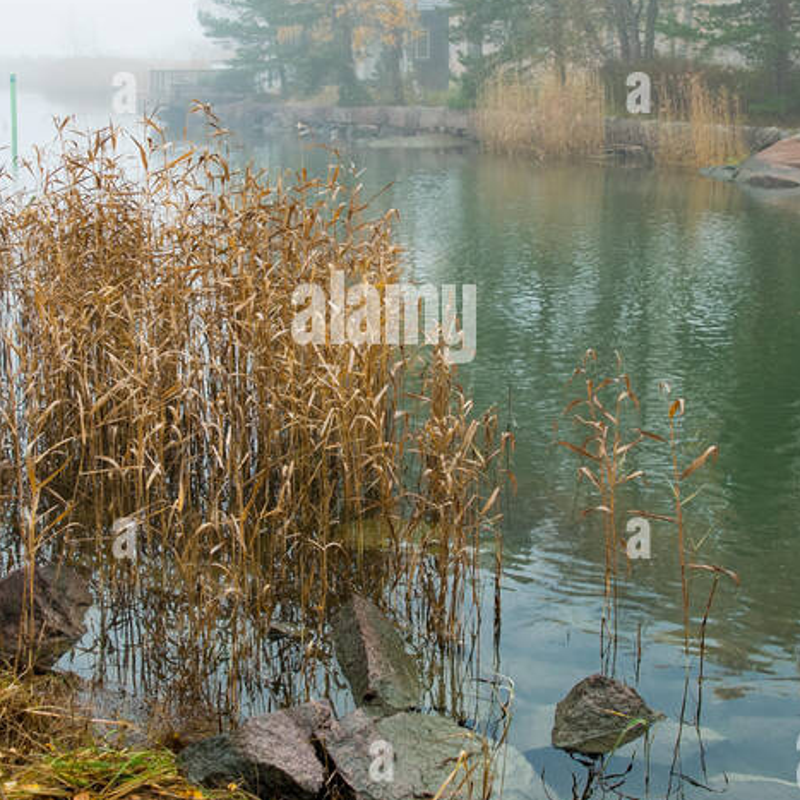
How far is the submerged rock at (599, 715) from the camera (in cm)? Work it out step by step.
Edges: (554, 714), (661, 714)
Physical size ≈ 37.7 cm
Size in the image = 661 − 554 = 107 px
Focal length ≈ 1390 px
Distance from the camera = focal length × physical size / size in the image = 1390 × 37.7 / 107 = 489.7 cm
